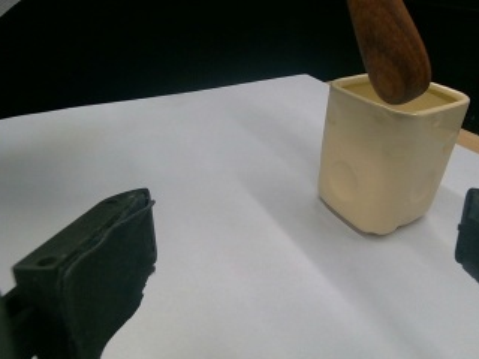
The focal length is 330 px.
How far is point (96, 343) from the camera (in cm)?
6.5
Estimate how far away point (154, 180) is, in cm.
32.4
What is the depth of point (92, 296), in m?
0.063
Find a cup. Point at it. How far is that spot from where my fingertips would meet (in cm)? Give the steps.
Where the fingertips would meet: pixel (303, 204), depth: about 11.2 cm
Cup: pixel (386, 141), depth: about 21.4 cm
Forward = object depth - fingertip depth = 21.4 - 11.2 = 10.2 cm
Right of the fingertips: about 6.4 cm
Down from the fingertips: about -3.4 cm
Total distance = sqrt(forward^2 + right^2 + down^2) = sqrt(10.2^2 + 6.4^2 + (-3.4)^2) = 12.5 cm
